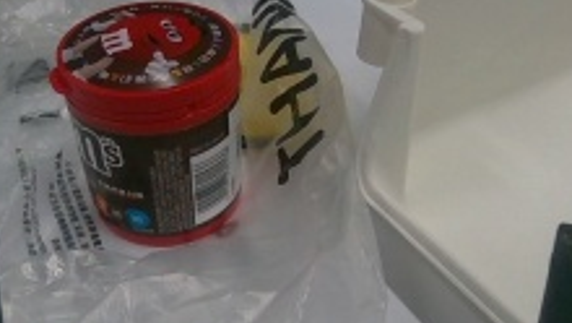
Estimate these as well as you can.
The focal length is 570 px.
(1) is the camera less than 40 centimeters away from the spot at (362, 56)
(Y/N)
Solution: Y
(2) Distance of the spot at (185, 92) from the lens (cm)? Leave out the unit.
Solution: 17.8
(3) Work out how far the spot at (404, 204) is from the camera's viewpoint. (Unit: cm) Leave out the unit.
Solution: 24.4
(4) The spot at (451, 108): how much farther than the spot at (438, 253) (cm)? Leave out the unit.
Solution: 8.4
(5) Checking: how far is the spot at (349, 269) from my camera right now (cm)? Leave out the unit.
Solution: 16.0
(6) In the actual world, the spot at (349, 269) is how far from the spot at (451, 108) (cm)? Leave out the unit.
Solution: 14.5
